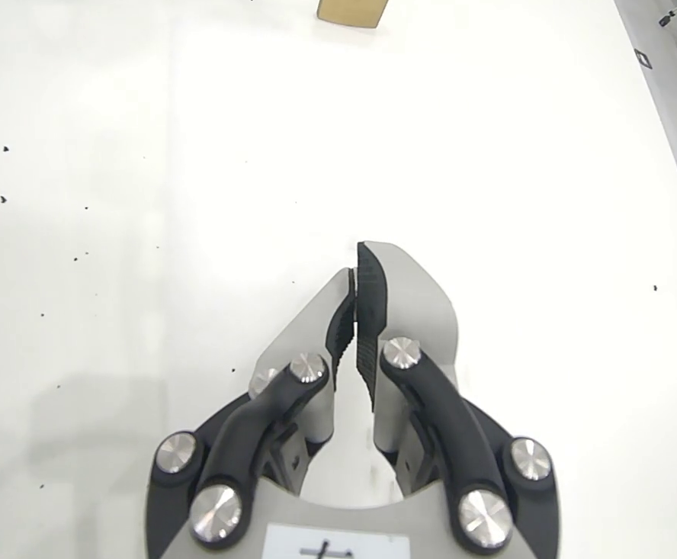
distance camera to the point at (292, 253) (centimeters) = 19
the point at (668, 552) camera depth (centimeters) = 21
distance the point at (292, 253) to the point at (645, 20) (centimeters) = 309
